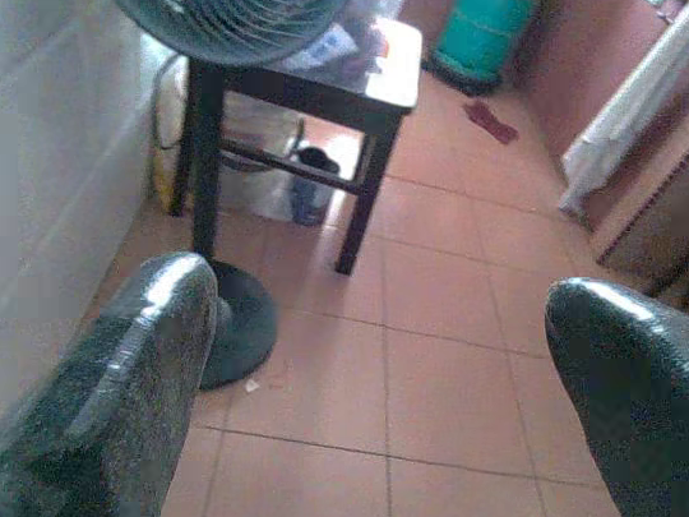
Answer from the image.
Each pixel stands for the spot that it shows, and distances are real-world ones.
As the crow flies, point (36, 92) to point (551, 323) is 0.600 meters.
The camera sees point (574, 153) at a depth of 1.426 meters.
Of the two, point (305, 257) and point (373, 504), the one nearest the camera is point (373, 504).
